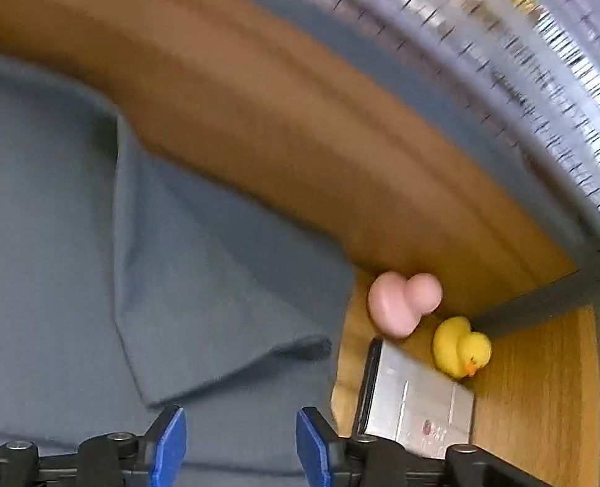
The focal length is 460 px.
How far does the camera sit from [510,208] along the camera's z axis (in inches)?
10.58

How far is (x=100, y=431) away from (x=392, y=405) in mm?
175

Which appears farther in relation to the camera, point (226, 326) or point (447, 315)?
point (447, 315)

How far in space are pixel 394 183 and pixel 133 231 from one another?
0.149 m

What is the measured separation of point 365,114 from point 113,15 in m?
0.141

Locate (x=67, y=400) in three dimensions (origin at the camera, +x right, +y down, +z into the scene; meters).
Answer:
(-0.103, 0.069, 0.180)

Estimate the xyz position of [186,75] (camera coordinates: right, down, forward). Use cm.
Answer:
(-5.7, -9.1, 23.3)

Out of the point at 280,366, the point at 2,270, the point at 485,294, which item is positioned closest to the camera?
the point at 2,270

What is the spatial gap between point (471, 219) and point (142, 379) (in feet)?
0.698

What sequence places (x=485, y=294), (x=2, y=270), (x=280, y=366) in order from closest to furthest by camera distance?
1. (x=2, y=270)
2. (x=280, y=366)
3. (x=485, y=294)

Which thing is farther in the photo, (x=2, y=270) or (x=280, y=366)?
(x=280, y=366)

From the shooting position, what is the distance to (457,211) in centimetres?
27.8

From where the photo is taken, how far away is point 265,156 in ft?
0.878

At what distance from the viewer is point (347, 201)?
285 millimetres

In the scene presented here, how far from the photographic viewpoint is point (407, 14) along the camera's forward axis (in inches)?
7.95

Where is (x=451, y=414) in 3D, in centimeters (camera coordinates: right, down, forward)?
(10.7, 11.3, 29.3)

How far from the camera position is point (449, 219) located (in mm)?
282

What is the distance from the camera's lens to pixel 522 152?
0.242 m

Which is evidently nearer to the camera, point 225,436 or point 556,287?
point 225,436

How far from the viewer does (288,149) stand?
0.263m

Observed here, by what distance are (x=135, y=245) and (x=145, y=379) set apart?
0.069 metres

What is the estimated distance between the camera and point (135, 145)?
0.252 metres

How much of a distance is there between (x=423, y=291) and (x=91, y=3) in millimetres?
266
